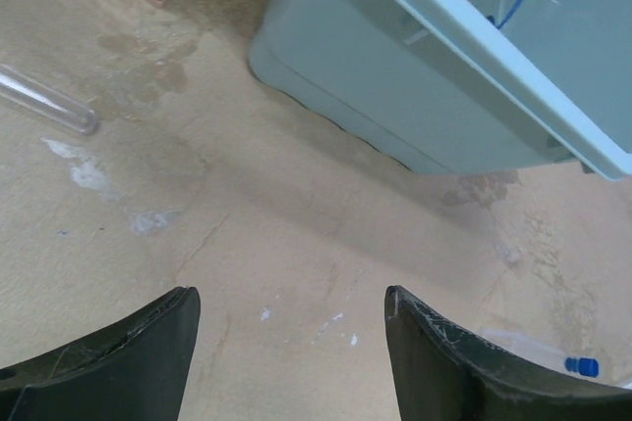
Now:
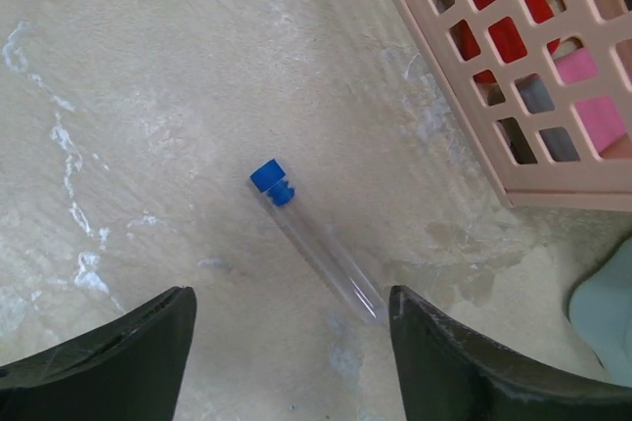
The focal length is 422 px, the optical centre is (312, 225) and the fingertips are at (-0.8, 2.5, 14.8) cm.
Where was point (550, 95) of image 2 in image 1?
out of view
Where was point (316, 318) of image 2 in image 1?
[38, 149]
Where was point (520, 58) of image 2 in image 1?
out of view
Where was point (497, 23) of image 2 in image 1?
out of view
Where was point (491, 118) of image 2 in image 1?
out of view
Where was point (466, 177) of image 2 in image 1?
out of view
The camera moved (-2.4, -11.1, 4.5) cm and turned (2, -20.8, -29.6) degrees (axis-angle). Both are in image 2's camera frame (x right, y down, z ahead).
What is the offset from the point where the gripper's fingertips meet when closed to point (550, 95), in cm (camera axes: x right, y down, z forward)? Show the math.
Match in image 1: out of view, so can't triangulate
Depth ≈ 13.7 cm
Right of the camera = (x - centre x) * depth / focal length = (550 - 312) * 13.7 / 422 = 7.7 cm
Down from the camera = (y - centre y) * depth / focal length = (95 - 225) * 13.7 / 422 = -4.2 cm
Offset = (right, down, depth) - fingertips = (7.7, -4.2, 13.7) - (-0.8, 2.5, 14.8) = (8.5, -6.7, -1.1) cm
Between the fingers? no
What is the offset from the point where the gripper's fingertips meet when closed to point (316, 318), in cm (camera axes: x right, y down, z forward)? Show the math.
Match in image 1: (38, 149)
Lens distortion: small
With the camera's turn undone = (38, 149) rotated by (-2, 20.8, 29.6) degrees = (273, 99)
Shift in y = 99 - 318 = -219 px
Pixels from centre = 99 - 225 = -126 px
Depth = (focal length * move down - pixels from centre * move ahead) / shift = (422 * (-11.1) - (-126) * 4.5) / (-219) = (-4684.2 - (-567)) / (-219) = -4117.2 / (-219) = 18.8 cm
Right of the camera = (x - centre x) * depth / focal length = (316 - 312) * 18.8 / 422 = 0.2 cm
Down from the camera = (y - centre y) * depth / focal length = (318 - 225) * 18.8 / 422 = 4.1 cm
Offset = (right, down, depth) - fingertips = (0.2, 4.1, 18.8) - (-0.8, 2.5, 14.8) = (1.0, 1.6, 4.0) cm
Between the fingers? no
